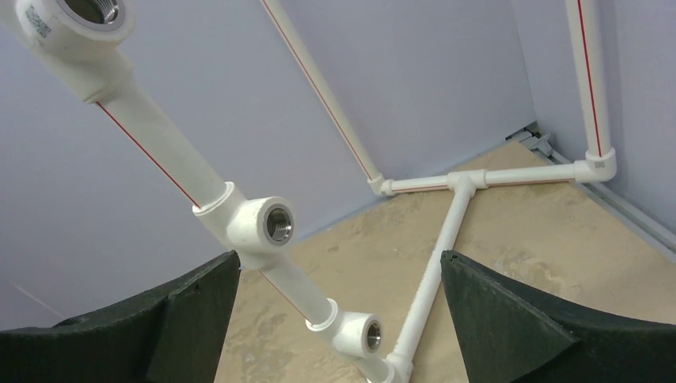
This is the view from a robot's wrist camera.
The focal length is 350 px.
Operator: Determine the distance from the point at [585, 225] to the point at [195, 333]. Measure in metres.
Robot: Looks like 0.50 m.
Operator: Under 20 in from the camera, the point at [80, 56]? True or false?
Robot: true
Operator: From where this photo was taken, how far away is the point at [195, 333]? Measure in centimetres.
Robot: About 10 cm.
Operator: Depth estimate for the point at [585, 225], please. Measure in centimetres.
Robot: Looks like 45 cm.
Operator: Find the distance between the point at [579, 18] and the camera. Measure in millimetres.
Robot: About 369 mm from the camera.
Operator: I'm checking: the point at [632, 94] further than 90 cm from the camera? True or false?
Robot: false
